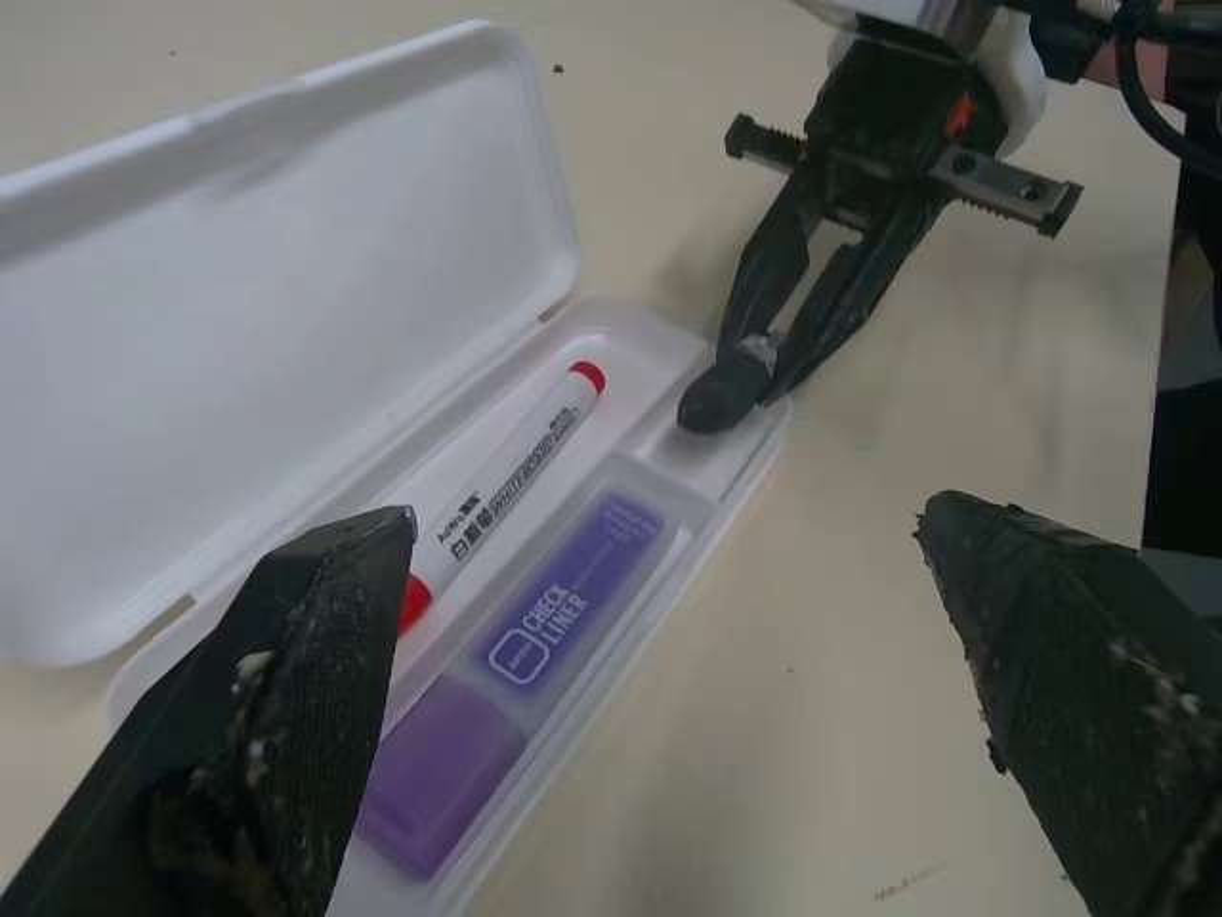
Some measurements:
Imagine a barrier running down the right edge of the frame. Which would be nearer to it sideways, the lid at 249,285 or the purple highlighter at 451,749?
the purple highlighter
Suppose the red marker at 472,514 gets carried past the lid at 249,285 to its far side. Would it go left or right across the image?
left
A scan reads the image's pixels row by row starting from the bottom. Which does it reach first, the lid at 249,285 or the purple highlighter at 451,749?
the purple highlighter
